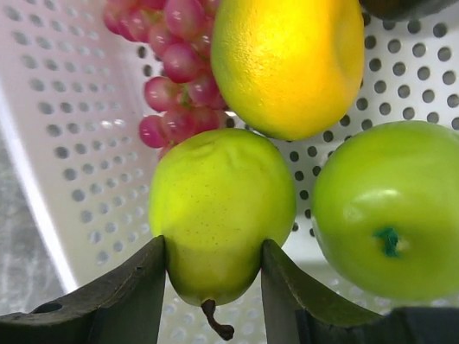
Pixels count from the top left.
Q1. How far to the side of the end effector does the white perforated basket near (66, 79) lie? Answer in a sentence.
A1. Measured sideways from the fingers, the position of the white perforated basket near (66, 79) is 8.2 cm to the left.

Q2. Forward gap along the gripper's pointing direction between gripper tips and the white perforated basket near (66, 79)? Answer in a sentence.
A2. The fingertips would draw even with the white perforated basket near (66, 79) after a forward move of 8.8 cm.

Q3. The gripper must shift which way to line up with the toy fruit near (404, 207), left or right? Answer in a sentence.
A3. Compared with the jaws, the toy fruit near (404, 207) is off to the right.

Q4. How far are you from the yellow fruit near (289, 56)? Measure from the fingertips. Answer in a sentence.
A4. The yellow fruit near (289, 56) lies roughly 8.2 cm from the fingertips.

